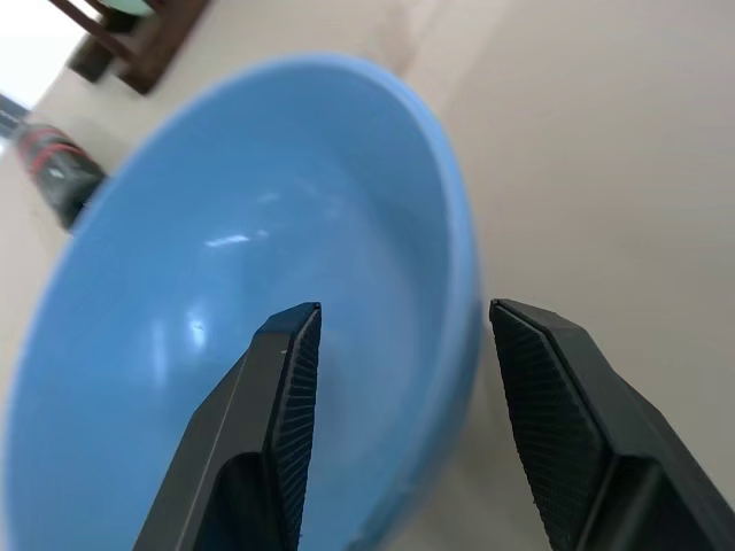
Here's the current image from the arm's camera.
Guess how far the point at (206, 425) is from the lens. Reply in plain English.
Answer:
The estimated depth of the point at (206, 425) from the camera is 6.4 cm.
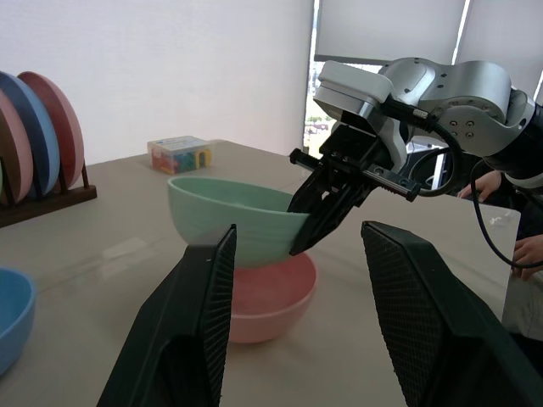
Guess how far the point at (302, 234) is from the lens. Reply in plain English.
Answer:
The estimated depth of the point at (302, 234) from the camera is 25.7 cm.
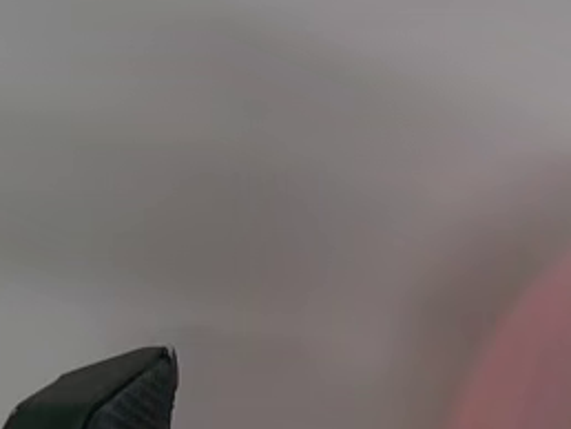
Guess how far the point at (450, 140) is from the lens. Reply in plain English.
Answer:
The estimated depth of the point at (450, 140) from the camera is 16.8 cm.
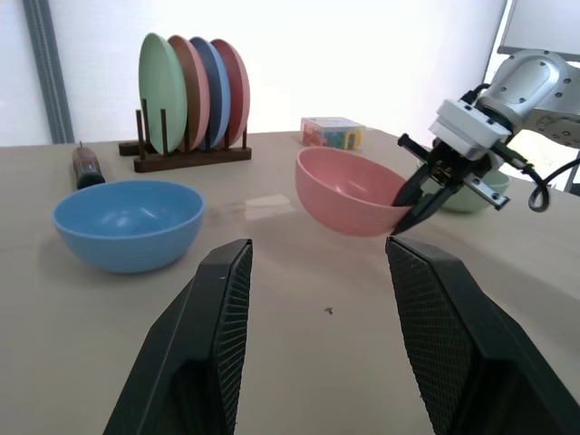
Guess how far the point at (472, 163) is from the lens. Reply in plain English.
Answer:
The estimated depth of the point at (472, 163) from the camera is 33.4 cm.
